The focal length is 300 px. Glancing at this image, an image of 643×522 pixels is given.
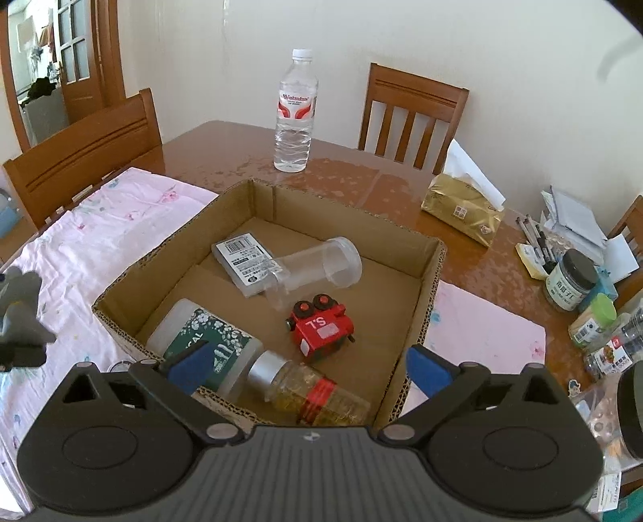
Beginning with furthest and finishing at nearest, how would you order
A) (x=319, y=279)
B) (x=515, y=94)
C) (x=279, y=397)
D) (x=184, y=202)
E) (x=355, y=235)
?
(x=515, y=94) → (x=184, y=202) → (x=355, y=235) → (x=319, y=279) → (x=279, y=397)

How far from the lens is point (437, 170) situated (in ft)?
3.467

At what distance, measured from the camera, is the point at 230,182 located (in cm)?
48.1

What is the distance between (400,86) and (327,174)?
72.5cm

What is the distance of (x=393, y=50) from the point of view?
2.839 feet

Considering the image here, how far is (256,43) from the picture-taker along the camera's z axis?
102.2cm

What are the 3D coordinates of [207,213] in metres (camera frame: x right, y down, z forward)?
(-0.116, -0.070, 0.312)

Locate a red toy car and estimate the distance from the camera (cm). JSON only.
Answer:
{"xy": [321, 329], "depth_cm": 24.6}

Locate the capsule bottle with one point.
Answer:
(313,395)

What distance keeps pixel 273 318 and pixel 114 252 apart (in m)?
0.250

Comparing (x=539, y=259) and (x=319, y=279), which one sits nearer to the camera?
(x=319, y=279)

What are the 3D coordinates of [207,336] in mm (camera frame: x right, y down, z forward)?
(-83, 48, 224)

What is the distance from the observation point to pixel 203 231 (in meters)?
0.318

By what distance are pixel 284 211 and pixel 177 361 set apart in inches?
11.61

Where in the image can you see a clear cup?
(317, 269)

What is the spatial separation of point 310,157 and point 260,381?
474mm

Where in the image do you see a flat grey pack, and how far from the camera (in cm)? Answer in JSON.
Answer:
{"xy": [245, 263], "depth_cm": 31.7}

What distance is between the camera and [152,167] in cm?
51.0

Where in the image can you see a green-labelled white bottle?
[201, 341]

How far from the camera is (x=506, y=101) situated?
80.6 centimetres

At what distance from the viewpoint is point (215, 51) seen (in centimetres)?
110.8

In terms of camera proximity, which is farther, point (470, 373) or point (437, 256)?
point (437, 256)
